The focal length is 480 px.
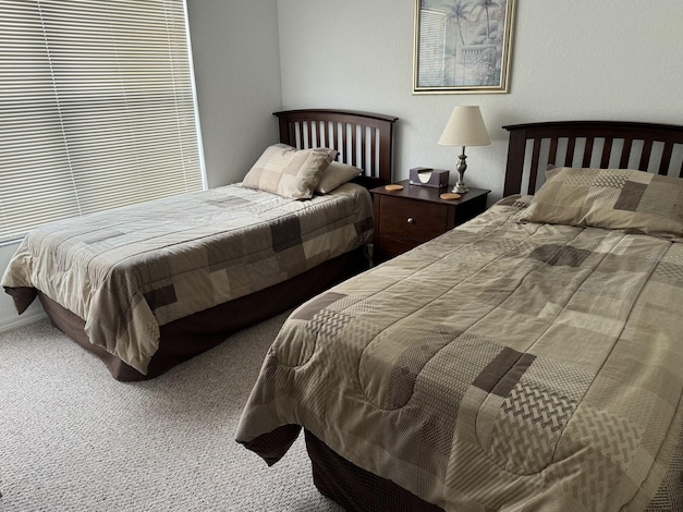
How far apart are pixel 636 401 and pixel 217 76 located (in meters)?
3.30

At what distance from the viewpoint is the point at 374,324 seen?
1.31 meters

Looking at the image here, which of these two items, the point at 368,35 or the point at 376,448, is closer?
the point at 376,448

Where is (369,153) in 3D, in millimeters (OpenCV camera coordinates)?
(202, -735, 3405)

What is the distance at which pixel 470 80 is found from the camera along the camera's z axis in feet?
9.32

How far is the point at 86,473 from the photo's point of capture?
171 cm

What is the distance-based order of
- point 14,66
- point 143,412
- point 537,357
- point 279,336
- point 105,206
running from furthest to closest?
point 105,206
point 14,66
point 143,412
point 279,336
point 537,357

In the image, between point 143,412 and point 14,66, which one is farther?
point 14,66

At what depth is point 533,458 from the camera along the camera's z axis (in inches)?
36.8

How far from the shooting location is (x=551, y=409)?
98 centimetres

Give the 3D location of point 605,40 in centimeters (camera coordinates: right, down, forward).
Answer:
(132, -107, 239)

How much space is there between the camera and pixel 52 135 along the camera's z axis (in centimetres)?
277

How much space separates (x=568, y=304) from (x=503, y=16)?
1919 mm

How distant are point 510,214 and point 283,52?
2.34m

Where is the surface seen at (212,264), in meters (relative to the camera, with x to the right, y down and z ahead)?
(-0.64, 0.04, 2.37)

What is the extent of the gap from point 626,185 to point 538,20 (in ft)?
3.49

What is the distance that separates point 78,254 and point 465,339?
6.14 ft

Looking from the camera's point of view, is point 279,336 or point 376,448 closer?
point 376,448

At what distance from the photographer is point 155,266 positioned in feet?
7.10

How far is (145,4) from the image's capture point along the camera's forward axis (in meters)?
3.04

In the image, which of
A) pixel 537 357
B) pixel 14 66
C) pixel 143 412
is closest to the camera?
pixel 537 357

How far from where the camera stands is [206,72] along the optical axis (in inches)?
133

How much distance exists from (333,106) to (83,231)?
1942mm
